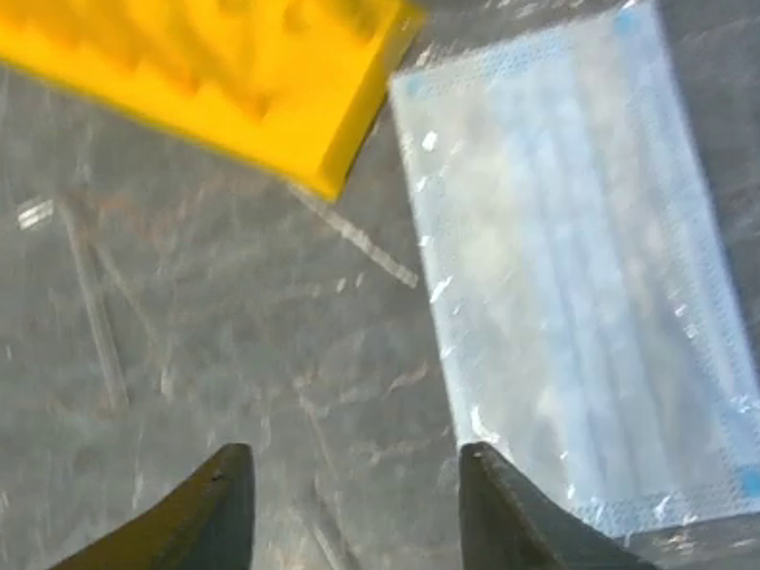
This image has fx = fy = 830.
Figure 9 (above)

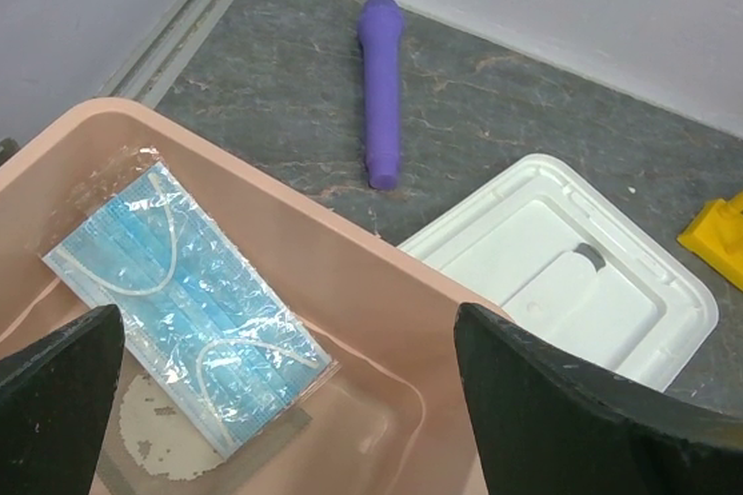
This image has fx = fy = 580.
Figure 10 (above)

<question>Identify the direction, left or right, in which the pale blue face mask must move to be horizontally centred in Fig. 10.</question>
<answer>right</answer>
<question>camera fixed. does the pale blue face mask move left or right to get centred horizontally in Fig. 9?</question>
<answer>left</answer>
